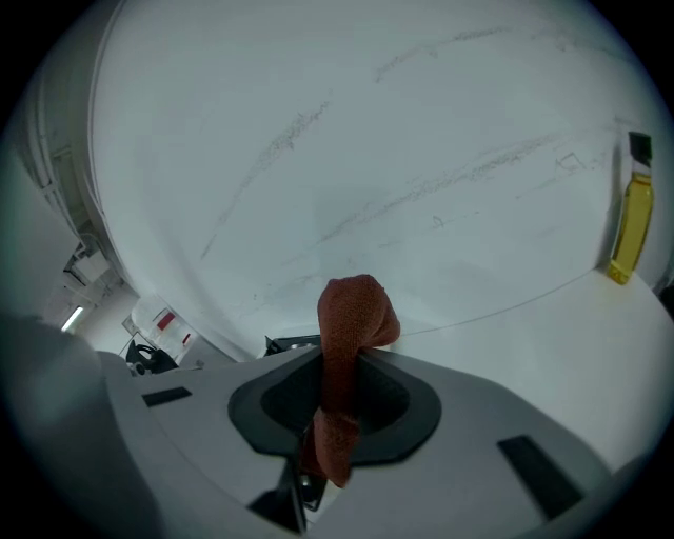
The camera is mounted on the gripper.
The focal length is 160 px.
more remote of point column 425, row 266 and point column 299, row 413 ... Point column 425, row 266
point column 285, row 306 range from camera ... 0.286m
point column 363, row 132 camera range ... 0.105m
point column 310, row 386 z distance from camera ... 0.080m
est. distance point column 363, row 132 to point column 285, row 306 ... 0.283m
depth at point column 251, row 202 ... 0.171m
